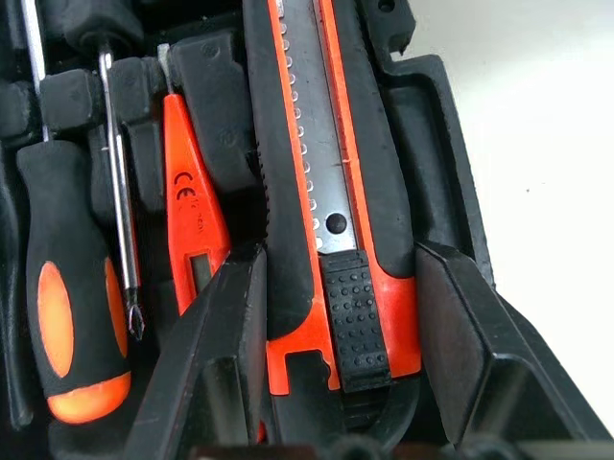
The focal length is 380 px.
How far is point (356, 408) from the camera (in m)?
0.092
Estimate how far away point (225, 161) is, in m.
0.109
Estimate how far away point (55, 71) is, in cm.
12.9
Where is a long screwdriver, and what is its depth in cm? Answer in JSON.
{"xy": [75, 313], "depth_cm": 10.5}
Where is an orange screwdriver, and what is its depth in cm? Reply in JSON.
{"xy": [199, 239], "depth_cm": 10.7}
